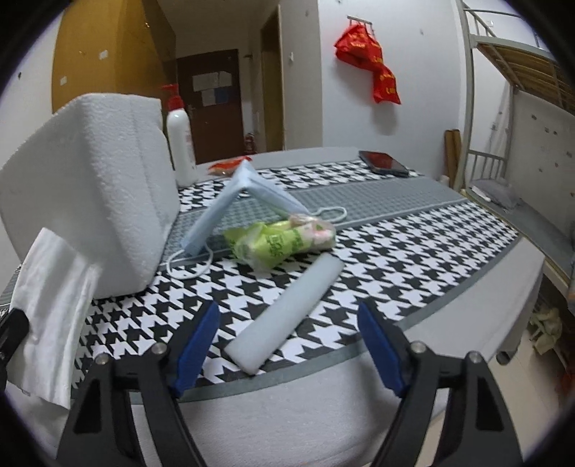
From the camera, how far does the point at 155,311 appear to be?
0.142m

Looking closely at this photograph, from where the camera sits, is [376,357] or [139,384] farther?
[376,357]

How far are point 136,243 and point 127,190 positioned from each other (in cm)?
4.2

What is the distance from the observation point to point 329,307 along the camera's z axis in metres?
0.144

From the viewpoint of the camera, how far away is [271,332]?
119 mm

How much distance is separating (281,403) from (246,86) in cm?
400.4

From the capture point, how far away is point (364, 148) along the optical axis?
1396 mm

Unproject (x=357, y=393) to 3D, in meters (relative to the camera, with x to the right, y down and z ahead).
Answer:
(0.037, 0.079, 0.093)

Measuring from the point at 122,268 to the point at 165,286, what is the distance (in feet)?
0.137

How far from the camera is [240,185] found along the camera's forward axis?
0.159 metres

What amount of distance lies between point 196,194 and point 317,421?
34.4 centimetres

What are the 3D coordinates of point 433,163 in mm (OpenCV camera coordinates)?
(1379, -767, 1661)

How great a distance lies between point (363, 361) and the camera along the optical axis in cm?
10.9

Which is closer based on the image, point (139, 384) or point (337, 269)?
point (139, 384)

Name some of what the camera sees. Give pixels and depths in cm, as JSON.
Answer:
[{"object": "table", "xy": [413, 252], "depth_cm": 18.8}]

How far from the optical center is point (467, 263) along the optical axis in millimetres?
166

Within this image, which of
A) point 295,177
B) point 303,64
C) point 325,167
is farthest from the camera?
point 303,64

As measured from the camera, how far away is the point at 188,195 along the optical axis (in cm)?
33.1
